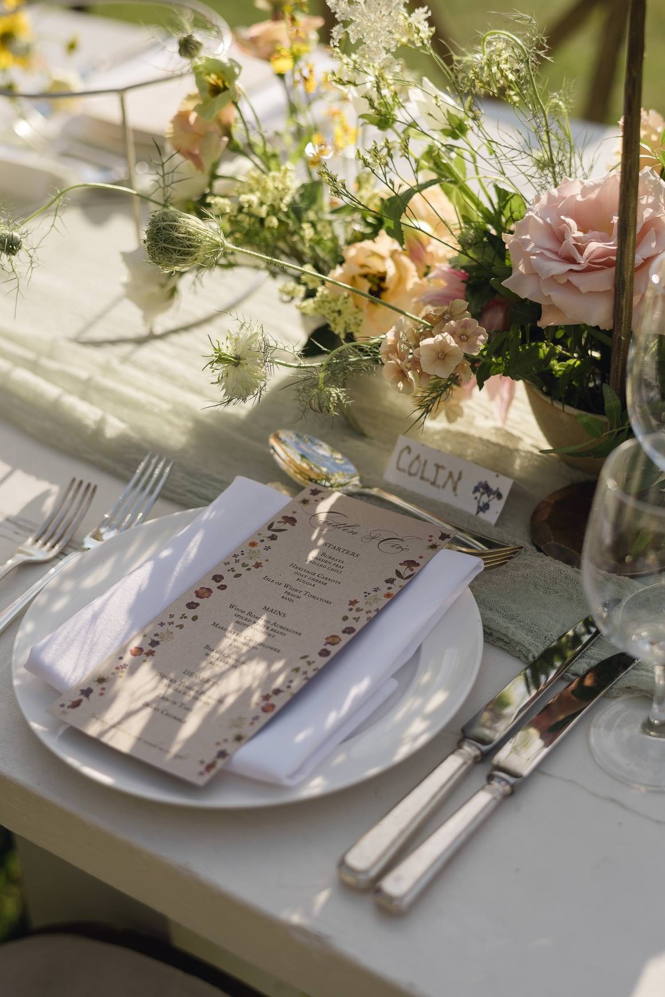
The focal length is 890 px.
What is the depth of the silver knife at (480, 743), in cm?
55.3
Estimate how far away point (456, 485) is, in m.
0.848
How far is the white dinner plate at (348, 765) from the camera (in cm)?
56.1
